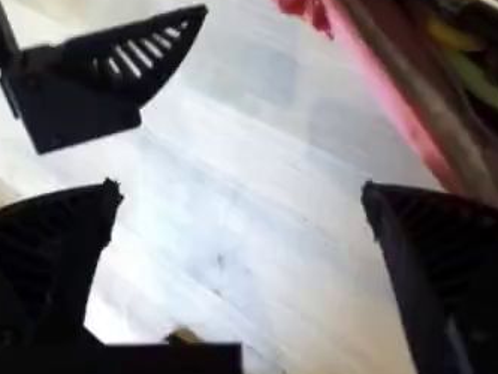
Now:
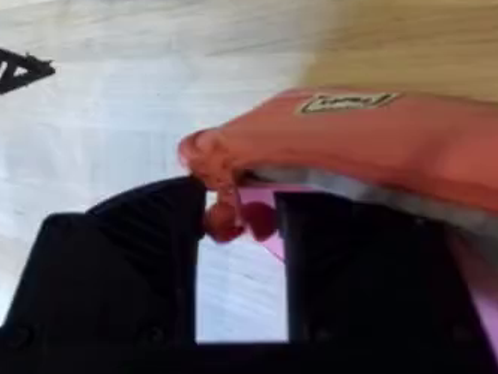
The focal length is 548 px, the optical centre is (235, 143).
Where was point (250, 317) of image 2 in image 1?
[300, 55]
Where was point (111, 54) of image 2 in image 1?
out of view
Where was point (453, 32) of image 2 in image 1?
out of view
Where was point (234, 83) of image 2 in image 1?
out of view
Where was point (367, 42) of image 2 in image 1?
out of view
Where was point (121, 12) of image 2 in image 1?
out of view
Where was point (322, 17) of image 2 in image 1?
out of view
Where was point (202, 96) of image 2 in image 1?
out of view
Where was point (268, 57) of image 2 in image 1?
out of view
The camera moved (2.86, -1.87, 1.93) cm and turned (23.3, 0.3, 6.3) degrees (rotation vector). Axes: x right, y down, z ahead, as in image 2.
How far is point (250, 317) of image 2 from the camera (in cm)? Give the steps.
In image 1: (300, 55)
Lens distortion: small
With the camera's turn undone = (300, 55) rotated by (-23.3, -0.3, -6.3) degrees = (300, 274)
Parallax in x = 300 − 250 = 50 px
Pixels from centre = 300 − 235 = 65 px
Depth = (focal length × move right − pixels from centre × move ahead) ÷ parallax = (548 × 2.86 − 65 × 1.93) ÷ 50 = (1567.28 − 125.45) ÷ 50 = 1441.83 ÷ 50 = 28.8 cm
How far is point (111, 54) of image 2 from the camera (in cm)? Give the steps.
In image 1: out of view, so can't triangulate
Estimated depth ≈ 36.1 cm
